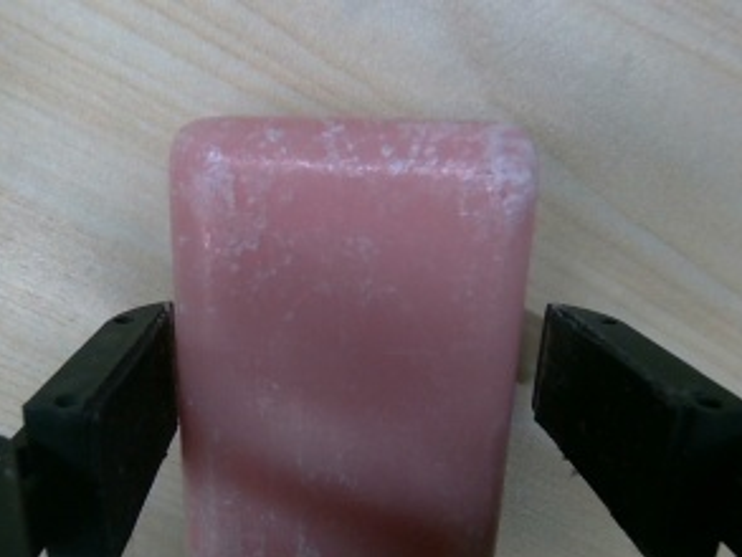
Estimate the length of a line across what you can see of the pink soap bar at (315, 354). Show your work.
Actual size ≈ 4.4 cm
Edge pixels: (178, 354), (517, 354)
Size in pixels = 517 − 178 = 339 px
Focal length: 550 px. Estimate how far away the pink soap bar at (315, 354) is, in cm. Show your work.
Depth = focal length × actual size / size in pixels = 550 × 4.4 / 339 = 7.1 cm
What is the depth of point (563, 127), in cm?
10.2
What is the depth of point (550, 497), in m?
0.120
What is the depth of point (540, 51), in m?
0.099
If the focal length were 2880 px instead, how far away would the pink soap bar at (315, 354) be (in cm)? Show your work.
Depth = focal length × actual size / size in pixels = 2880 × 4.4 / 339 = 37.4 cm
